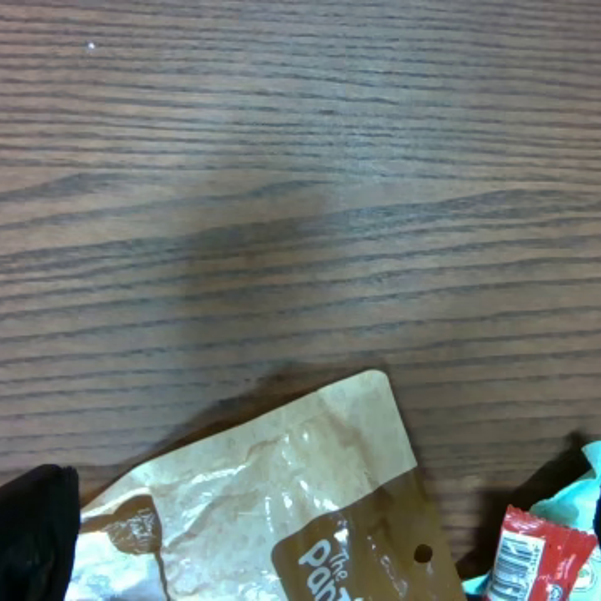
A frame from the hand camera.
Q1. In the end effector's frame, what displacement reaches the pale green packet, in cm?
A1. 8.6 cm to the right, 8.6 cm down and 8.0 cm forward to get there.

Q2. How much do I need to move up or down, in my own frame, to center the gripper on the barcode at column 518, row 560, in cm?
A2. Jog 10.1 cm down.

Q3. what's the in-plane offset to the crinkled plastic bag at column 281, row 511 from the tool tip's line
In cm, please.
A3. Shift 2.2 cm to the left and 8.1 cm down.

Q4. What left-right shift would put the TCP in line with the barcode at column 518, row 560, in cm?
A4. Probably 6.6 cm to the right.

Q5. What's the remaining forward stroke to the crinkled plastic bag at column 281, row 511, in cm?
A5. The crinkled plastic bag at column 281, row 511: 7.5 cm.

